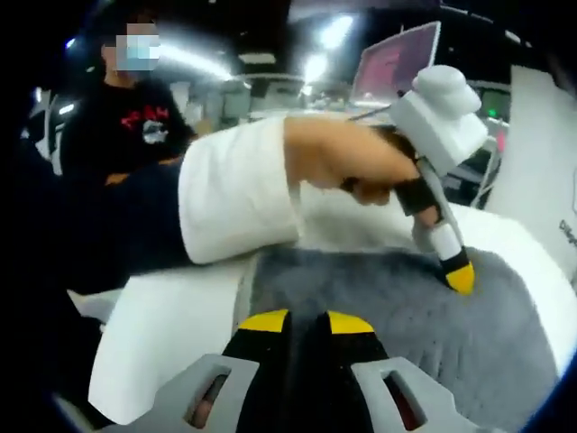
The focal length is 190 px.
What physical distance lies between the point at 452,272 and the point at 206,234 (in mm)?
227

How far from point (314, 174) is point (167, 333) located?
0.172m

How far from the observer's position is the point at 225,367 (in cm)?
6.1

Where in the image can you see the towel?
[397,307]

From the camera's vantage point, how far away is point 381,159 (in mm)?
136

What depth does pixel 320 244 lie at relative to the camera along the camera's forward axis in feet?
0.685

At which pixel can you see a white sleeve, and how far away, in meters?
[239,195], 0.127 meters

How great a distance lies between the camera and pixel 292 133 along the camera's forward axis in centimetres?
13.9

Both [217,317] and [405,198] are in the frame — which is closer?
[217,317]

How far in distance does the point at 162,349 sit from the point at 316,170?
0.183 m

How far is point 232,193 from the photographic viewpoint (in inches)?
4.99

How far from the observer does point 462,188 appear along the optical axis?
1630 millimetres

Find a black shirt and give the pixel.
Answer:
(135, 131)

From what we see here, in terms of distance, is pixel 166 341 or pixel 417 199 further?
pixel 417 199

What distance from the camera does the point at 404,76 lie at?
0.751ft

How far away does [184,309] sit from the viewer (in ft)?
0.376

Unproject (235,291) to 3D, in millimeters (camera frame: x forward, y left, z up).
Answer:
(138, 50, -52)

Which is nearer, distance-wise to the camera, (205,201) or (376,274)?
(205,201)

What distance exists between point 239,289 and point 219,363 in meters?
0.080

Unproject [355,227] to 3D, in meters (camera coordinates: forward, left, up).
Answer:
(0.243, -0.072, -0.003)
